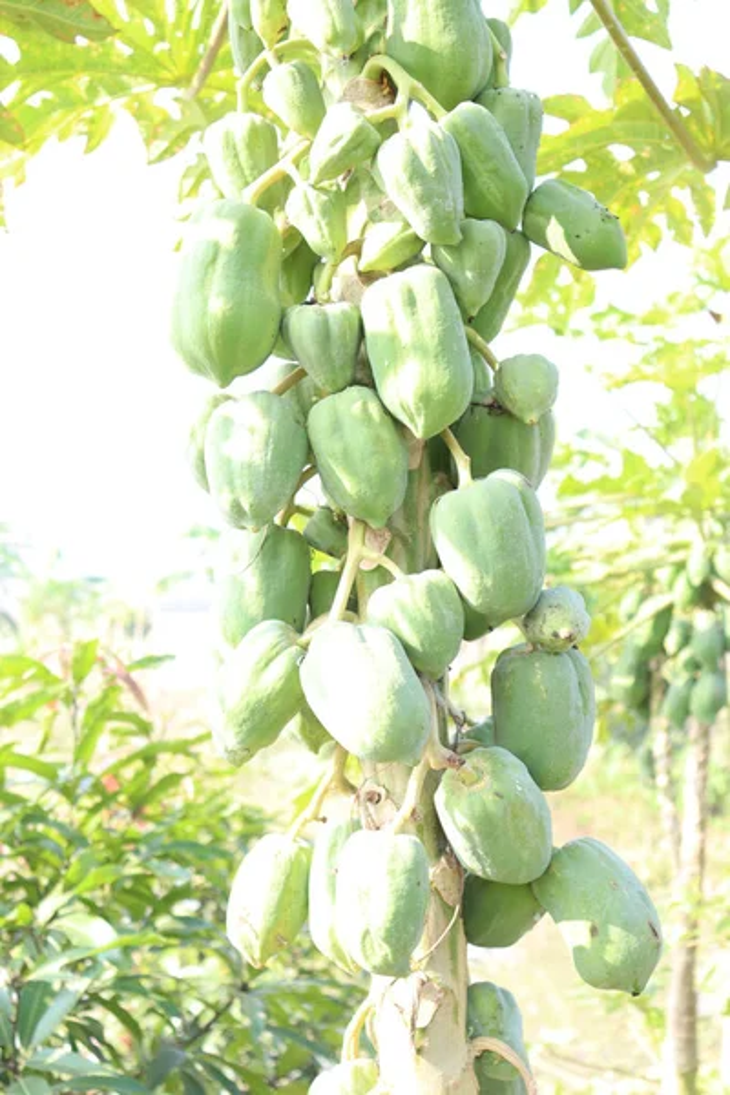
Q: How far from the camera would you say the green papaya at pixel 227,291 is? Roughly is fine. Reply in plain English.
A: 2.0 m or so.
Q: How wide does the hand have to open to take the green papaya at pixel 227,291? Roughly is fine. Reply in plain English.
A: Around 0.1 m, I'd say.
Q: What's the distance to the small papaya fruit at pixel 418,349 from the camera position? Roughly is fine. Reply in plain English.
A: Around 2.0 m.
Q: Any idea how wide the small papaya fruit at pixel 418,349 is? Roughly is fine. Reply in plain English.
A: About 0.1 m across.
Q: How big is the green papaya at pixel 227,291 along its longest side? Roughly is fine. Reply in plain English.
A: I make the green papaya at pixel 227,291 about 0.2 m.
